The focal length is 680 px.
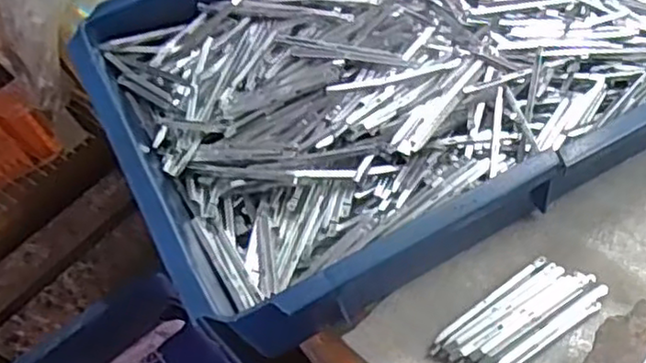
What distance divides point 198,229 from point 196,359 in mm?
322

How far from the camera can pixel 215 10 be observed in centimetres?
52.9

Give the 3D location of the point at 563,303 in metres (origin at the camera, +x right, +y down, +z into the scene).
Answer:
(0.149, 0.076, 0.397)

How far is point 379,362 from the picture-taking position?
0.406 metres

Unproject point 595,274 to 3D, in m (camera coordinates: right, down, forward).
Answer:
(0.173, 0.059, 0.404)

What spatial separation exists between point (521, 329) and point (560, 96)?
0.545 feet

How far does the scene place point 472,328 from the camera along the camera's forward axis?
40.0 centimetres

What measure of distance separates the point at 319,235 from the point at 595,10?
260mm

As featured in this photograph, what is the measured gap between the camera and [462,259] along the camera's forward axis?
436 mm

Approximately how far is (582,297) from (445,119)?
0.148 metres

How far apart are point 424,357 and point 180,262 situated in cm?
14.7

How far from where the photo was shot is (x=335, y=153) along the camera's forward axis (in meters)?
0.464

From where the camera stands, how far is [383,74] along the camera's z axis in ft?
1.551

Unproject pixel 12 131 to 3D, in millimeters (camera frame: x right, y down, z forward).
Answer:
(-443, -70, 1174)

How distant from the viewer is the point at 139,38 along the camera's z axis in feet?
1.745

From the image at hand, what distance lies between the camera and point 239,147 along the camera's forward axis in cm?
47.7

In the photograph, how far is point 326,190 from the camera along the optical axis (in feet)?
1.517
